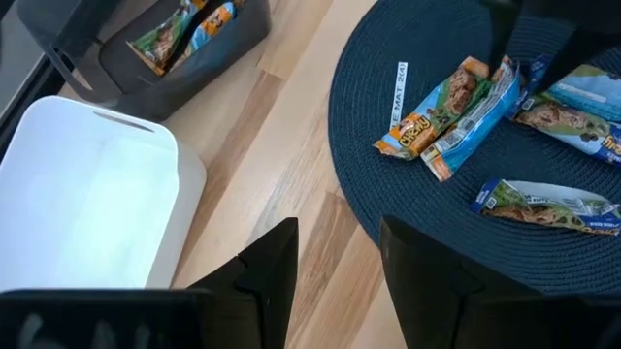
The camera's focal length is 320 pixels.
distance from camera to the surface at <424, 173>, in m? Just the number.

0.303

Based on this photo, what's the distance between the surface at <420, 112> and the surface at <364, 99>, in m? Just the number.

0.058

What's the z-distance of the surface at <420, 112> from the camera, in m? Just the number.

0.296

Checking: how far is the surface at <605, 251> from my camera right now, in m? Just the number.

0.280

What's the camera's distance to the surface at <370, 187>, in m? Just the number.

0.305

